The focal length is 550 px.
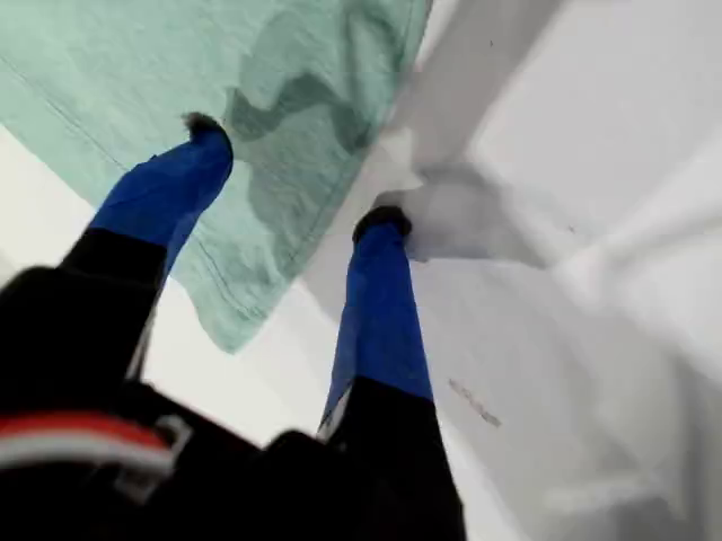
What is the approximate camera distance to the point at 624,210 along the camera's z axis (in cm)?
13.7

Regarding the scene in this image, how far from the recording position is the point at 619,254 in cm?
14.2

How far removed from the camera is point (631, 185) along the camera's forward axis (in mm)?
134

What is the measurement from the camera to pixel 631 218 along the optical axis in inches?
5.41

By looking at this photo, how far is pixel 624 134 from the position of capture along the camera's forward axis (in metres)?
0.130

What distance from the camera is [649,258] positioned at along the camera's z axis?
0.139 m
